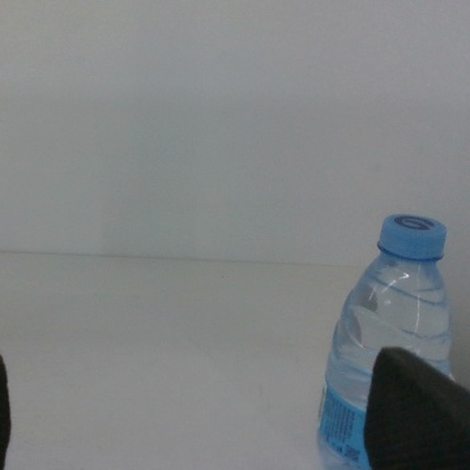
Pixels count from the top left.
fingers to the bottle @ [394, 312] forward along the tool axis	166 mm
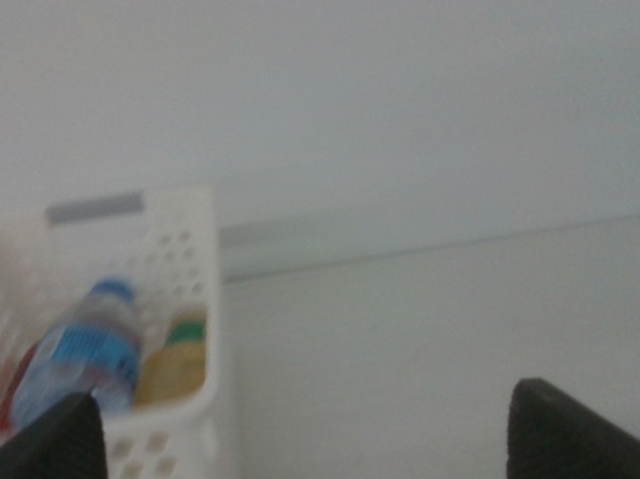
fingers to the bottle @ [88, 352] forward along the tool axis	255 mm
